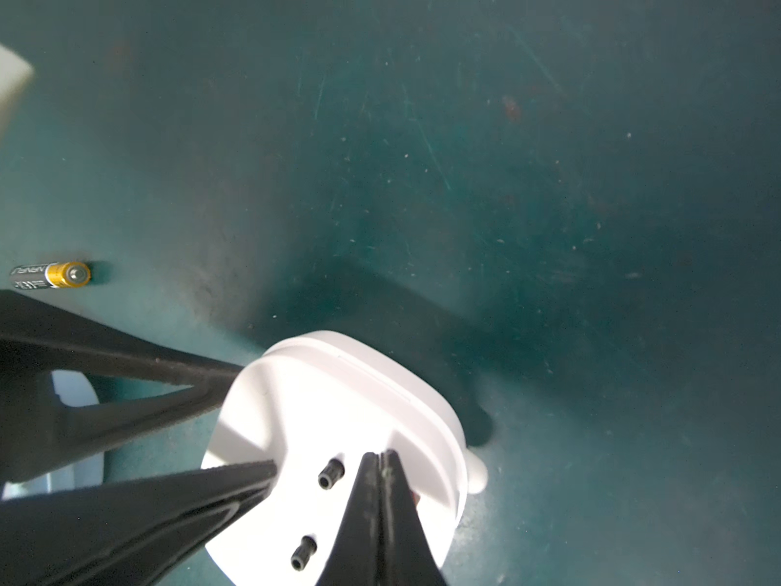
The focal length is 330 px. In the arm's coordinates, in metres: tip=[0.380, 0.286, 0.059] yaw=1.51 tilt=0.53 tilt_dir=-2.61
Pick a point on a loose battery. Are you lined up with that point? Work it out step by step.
Loose battery: pixel (50, 276)
Where the gripper would land: (375, 469)
Error right in the picture ~ -0.209 m
Error up in the picture ~ 0.053 m
Picture right, in the arm's axes = (cos(yaw), sin(yaw)) = (cos(1.51), sin(1.51)) = (0.061, 0.998)
Picture up, in the arm's axes = (-sin(yaw), cos(yaw)) = (-0.998, 0.061)
Move = error right * picture right + error up * picture up = -0.209 * (0.061, 0.998) + 0.053 * (-0.998, 0.061) = (-0.066, -0.205) m
Target = tip + move = (0.380, 0.286) + (-0.066, -0.205) = (0.314, 0.081) m
Length of the move = sqrt((-0.066)**2 + (-0.205)**2) = 0.215 m
Lined up (within 0.02 m)? 0.215 >= 0.02, so no
